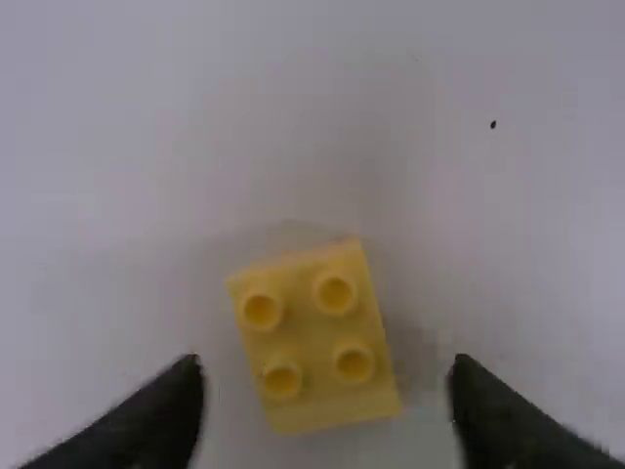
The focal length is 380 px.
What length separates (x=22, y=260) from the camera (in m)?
0.109

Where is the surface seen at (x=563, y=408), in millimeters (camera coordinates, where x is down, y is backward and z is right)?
(47, -104, 67)

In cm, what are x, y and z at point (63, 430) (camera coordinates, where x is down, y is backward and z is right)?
(5.9, -11.5, -7.8)

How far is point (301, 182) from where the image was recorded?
0.100 metres

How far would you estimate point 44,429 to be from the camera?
0.115m

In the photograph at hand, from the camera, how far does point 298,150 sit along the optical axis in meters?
0.099

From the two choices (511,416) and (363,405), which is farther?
(363,405)

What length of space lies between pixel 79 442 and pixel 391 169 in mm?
84

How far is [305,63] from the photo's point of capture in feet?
0.316

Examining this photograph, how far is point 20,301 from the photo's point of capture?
0.110 meters

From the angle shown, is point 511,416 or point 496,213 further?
point 496,213

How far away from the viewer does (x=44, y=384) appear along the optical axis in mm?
113

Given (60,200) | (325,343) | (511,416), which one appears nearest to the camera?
(511,416)

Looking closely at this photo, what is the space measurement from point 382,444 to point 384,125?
8.9 centimetres

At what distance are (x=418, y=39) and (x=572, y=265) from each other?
0.230 ft

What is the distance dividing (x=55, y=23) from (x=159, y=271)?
2.76 inches

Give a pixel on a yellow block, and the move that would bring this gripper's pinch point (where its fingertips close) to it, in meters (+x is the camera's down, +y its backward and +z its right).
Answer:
(314, 342), offset (-0.011, 0.010, -0.002)

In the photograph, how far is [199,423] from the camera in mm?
93
